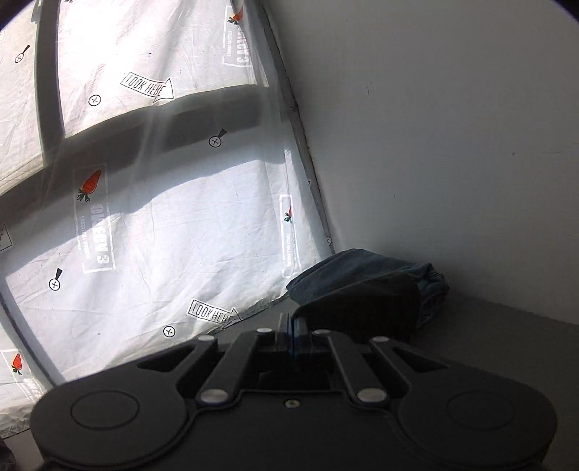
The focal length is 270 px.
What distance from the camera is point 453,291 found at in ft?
1.646

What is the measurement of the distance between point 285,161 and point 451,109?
41.8 centimetres

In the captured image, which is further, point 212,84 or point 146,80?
point 212,84

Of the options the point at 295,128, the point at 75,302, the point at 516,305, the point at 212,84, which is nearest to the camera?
the point at 516,305

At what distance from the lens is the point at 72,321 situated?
16.83 inches

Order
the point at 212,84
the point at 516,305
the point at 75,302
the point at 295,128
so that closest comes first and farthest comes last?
1. the point at 516,305
2. the point at 75,302
3. the point at 212,84
4. the point at 295,128

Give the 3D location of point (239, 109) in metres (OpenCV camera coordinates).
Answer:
(-0.135, -0.337, 0.565)

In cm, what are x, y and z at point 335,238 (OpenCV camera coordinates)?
(11.2, -3.9, 76.8)

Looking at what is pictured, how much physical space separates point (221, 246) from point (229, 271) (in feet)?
0.220

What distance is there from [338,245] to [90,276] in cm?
64.7

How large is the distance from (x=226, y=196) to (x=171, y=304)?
28.4cm

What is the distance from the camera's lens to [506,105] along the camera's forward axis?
26.4 centimetres

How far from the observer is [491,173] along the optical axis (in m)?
0.341

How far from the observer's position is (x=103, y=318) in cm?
47.5

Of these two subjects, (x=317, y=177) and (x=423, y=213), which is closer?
(x=423, y=213)

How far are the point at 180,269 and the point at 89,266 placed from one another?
21.5cm

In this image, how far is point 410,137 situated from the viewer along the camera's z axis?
0.441 meters

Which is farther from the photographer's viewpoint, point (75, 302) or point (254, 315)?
point (254, 315)

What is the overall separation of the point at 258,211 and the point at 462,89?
51.7 centimetres

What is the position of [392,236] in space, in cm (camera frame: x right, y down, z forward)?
(21.9, -3.6, 59.2)

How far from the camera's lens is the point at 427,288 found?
414 mm

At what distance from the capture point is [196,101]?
1.666ft

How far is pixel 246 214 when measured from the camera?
0.638 meters
